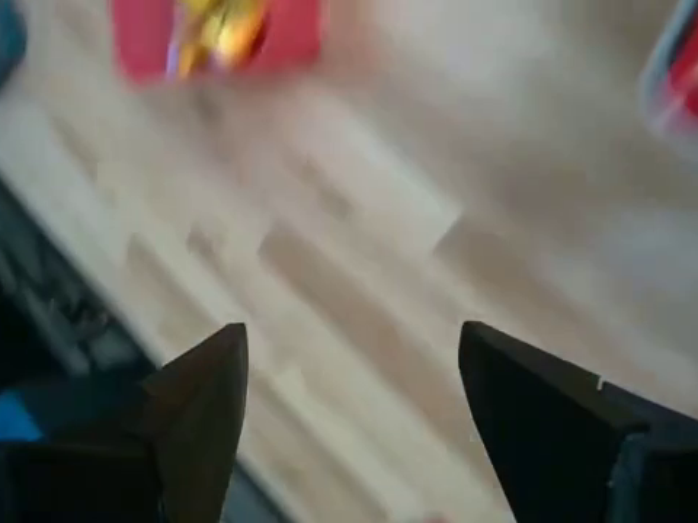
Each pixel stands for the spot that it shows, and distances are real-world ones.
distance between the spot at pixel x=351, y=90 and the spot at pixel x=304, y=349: 7.7 in
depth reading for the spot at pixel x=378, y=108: 11.6 in
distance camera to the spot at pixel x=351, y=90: 11.8 in
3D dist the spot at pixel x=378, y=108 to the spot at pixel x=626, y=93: 5.1 in
